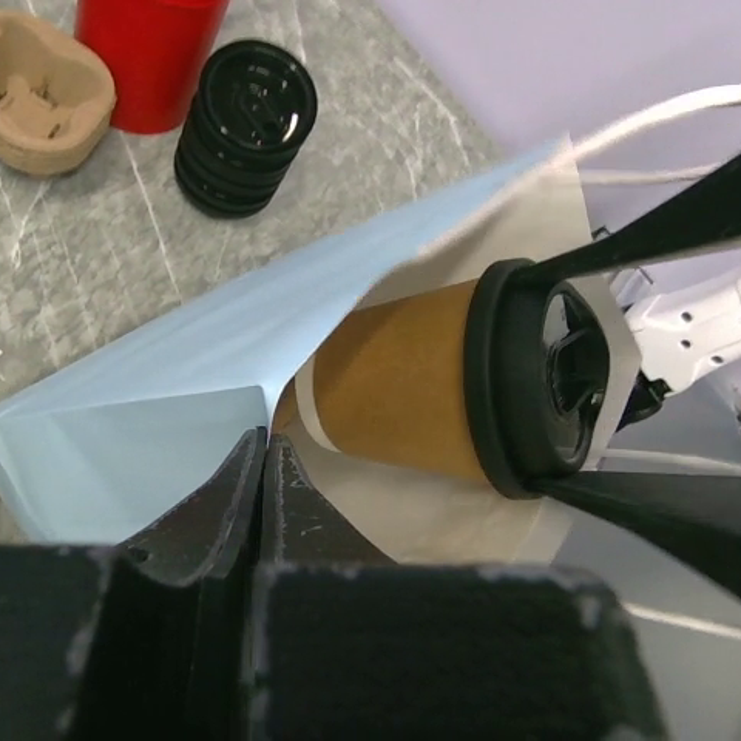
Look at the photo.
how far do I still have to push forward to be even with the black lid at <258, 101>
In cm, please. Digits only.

36.9

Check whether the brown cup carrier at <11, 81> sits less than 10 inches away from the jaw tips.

no

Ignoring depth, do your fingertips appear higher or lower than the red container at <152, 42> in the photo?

lower

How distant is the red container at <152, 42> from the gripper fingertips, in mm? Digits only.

393

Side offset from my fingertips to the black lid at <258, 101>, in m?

0.025 left

